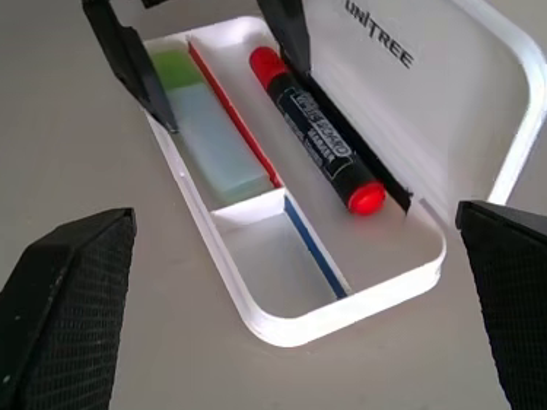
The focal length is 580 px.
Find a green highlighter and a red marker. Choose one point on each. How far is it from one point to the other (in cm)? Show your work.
Green highlighter: pixel (237, 177), depth ≈ 26.4 cm
Red marker: pixel (363, 194), depth ≈ 24.9 cm
Gap in the image plane ≈ 5.6 cm
Depth gap = 26.4 − 24.9 = 1.5 cm
Straight-line distance = √(gap in the image plane² + depth gap²) = √(5.6² + 1.5²) = 5.8 cm
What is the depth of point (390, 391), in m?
0.203
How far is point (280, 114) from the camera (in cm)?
29.8
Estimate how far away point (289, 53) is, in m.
0.292
